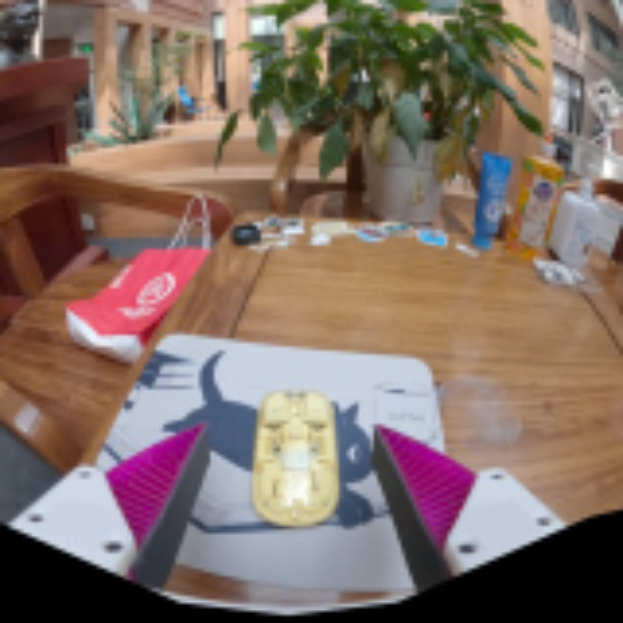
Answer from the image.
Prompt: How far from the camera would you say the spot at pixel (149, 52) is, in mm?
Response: 4083 mm

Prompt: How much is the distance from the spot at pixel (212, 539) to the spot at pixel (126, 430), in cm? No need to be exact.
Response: 11 cm

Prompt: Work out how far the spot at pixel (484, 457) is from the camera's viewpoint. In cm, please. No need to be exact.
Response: 23 cm

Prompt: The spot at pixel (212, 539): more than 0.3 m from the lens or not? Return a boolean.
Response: False

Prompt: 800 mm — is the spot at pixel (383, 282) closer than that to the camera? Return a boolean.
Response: True

